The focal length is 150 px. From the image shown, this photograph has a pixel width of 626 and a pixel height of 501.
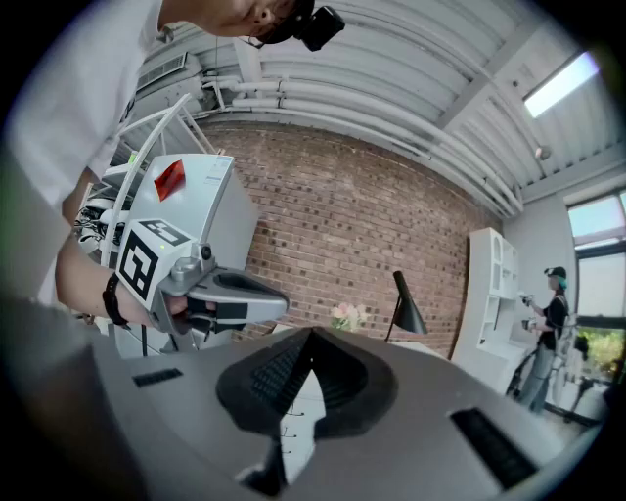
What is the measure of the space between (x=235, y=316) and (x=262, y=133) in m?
1.72

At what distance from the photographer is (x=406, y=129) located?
3.340 ft

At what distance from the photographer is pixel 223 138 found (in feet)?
3.98

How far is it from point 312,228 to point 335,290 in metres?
0.49

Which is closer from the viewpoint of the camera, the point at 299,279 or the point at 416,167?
the point at 299,279

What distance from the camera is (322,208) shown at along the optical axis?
3.736ft

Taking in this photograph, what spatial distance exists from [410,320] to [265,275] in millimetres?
918

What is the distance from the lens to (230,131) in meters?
1.23

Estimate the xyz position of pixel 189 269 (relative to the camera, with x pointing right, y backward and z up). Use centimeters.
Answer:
(-14.1, -13.9, -2.4)

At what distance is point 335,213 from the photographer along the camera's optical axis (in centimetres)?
114.0

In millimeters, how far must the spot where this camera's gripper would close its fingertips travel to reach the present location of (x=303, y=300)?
983

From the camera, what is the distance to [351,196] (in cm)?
117.4

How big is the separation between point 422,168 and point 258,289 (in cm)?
197.2

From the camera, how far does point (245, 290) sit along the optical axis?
0.16 metres

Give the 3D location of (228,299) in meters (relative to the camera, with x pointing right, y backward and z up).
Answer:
(-0.088, -0.138, -0.054)

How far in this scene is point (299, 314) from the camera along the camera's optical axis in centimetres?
101.6

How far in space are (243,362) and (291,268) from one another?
1.02m

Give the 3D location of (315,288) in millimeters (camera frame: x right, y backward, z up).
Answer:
(20, -1050, -287)

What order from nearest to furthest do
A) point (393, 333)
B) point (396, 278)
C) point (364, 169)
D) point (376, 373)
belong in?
1. point (376, 373)
2. point (396, 278)
3. point (393, 333)
4. point (364, 169)

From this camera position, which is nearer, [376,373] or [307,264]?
[376,373]

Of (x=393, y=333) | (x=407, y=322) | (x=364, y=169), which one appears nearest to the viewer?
(x=407, y=322)

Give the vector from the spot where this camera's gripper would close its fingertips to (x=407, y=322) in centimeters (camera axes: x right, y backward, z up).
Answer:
(37.7, -37.7, -23.5)

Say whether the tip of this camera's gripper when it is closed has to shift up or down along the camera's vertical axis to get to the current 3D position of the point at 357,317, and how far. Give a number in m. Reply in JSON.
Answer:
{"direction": "down", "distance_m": 0.271}

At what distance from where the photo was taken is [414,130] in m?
1.04

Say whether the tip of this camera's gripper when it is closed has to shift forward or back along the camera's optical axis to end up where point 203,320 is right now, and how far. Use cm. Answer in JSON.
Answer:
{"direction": "forward", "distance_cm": 3.5}

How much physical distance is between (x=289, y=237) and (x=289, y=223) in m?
0.11
